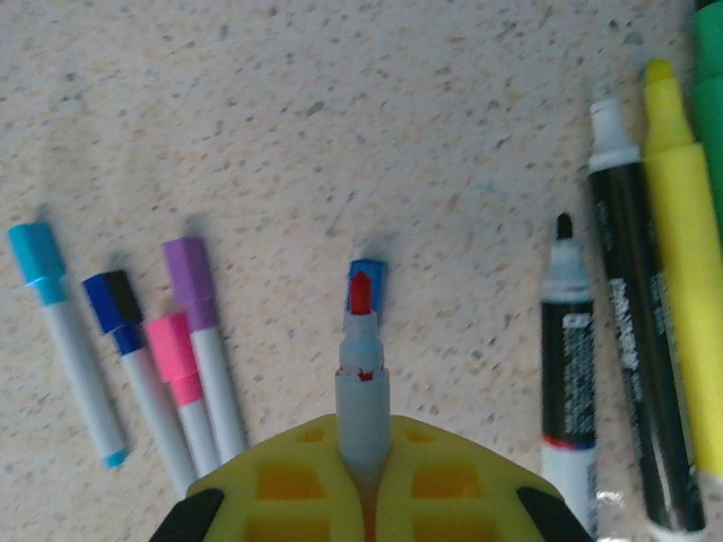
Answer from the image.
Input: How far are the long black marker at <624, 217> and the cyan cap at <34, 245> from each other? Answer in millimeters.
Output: 216 millimeters
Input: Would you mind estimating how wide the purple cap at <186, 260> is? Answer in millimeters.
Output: 14 millimeters
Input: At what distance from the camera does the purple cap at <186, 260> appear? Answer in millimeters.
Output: 160 millimeters
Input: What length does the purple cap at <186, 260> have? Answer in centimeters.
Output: 3.4 centimeters
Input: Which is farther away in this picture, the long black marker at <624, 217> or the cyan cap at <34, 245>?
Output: the cyan cap
